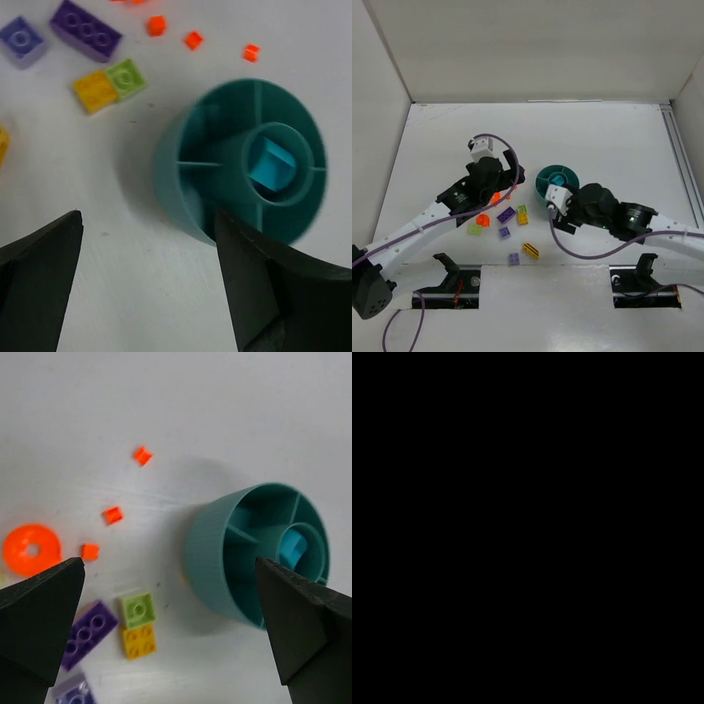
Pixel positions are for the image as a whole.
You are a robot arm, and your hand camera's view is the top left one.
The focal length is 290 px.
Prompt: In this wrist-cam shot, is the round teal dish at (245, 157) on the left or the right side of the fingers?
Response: Right.

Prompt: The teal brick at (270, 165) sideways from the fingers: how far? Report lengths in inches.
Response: 3.7 inches to the right.

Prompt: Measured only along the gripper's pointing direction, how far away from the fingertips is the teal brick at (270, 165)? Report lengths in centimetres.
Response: 7.1 centimetres.

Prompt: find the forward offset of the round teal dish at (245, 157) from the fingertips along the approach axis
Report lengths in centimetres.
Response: 6.3 centimetres.

